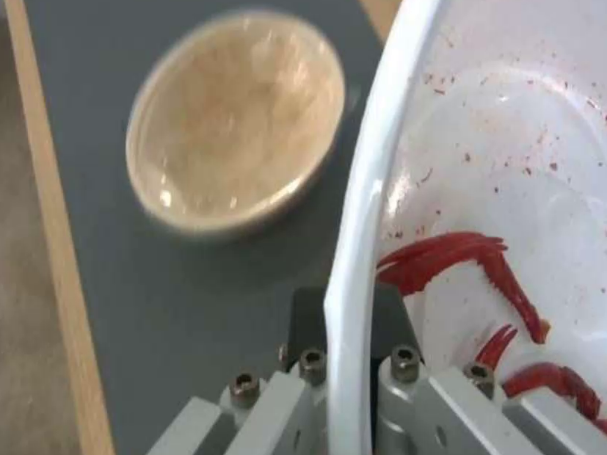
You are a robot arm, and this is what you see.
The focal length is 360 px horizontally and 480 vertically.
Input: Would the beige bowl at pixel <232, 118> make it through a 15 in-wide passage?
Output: Yes.
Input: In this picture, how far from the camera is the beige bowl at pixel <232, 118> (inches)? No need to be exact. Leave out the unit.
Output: 14
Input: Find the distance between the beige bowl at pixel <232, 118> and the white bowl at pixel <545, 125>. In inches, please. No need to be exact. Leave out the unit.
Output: 11
